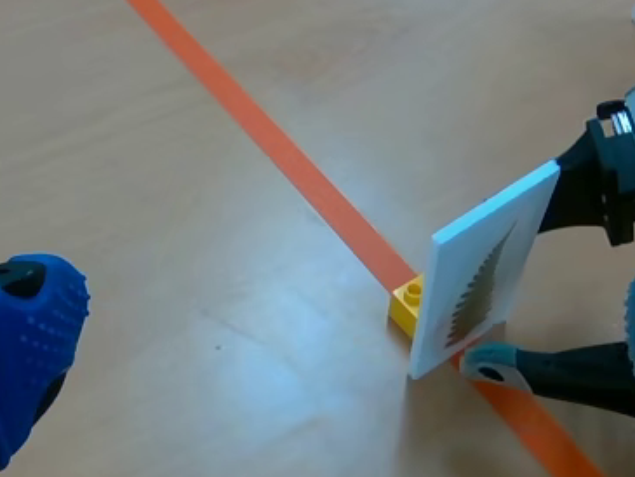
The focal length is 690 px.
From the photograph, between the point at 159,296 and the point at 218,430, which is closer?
the point at 218,430

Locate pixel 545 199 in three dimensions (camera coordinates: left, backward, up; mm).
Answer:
(-87, -263, 15)

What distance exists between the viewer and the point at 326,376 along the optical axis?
1.052ft

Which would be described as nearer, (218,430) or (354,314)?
(218,430)

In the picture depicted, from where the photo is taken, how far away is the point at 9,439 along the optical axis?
0.094m

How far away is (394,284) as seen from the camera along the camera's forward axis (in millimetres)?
354

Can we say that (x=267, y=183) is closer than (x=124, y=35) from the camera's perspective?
Yes

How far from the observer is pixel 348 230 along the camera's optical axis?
0.374 meters

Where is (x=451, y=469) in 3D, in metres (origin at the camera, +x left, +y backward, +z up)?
(-0.058, -0.296, -0.100)

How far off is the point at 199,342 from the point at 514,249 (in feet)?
0.501

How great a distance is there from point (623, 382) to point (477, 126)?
22.9 centimetres

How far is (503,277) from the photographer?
11.57 inches

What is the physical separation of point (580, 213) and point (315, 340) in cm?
13.4

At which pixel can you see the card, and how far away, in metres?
[489, 267], 0.276 metres

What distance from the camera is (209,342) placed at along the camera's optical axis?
1.080 ft

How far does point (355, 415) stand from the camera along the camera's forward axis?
0.310 metres

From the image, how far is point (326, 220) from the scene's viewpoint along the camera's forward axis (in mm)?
377

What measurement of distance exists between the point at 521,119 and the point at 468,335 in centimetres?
17.4

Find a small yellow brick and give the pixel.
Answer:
[407,307]
